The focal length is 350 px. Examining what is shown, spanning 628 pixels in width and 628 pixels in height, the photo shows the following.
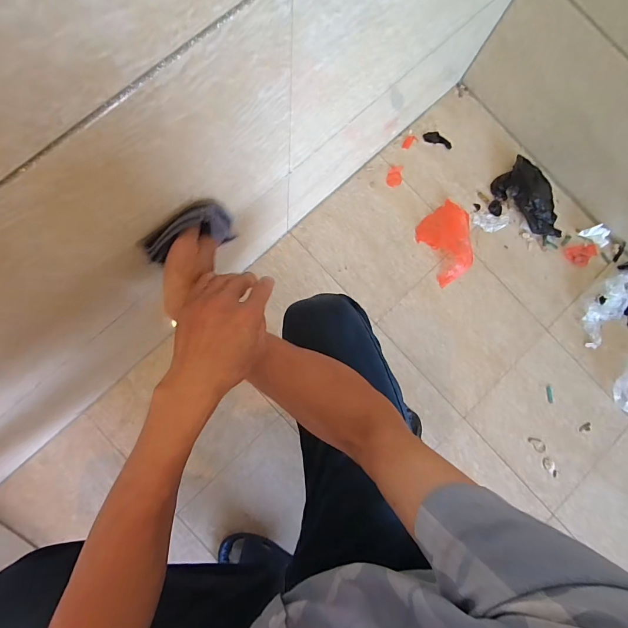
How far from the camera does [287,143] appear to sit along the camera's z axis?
1.508 feet

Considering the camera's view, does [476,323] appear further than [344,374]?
Yes

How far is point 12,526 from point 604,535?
1.265 m

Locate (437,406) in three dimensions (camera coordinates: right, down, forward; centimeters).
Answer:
(28.2, 21.1, 79.2)

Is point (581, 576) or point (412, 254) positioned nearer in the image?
point (581, 576)

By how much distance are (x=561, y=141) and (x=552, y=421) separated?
0.646 m

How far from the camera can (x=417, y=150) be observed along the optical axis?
33.61 inches

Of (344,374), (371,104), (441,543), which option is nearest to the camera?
(441,543)

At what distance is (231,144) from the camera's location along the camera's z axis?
372 mm

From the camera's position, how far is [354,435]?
36.2 cm

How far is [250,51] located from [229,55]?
0.077ft

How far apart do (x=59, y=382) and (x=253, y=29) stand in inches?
21.14

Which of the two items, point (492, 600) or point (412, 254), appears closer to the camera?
point (492, 600)

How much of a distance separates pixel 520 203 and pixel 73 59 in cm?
91.7

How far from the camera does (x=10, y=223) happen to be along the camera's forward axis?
24.8 centimetres

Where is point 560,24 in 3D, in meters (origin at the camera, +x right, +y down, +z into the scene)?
(0.460, -0.540, 0.648)

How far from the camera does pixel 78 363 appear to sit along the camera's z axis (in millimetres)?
526

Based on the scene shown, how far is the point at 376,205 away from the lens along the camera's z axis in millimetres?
831

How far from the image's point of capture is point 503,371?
0.812 meters

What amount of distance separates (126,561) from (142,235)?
0.993 ft

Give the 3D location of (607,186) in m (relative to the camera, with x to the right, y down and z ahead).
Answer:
(0.682, -0.297, 0.808)

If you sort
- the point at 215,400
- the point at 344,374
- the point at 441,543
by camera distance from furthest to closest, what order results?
the point at 344,374 > the point at 215,400 > the point at 441,543

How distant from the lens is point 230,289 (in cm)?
35.2
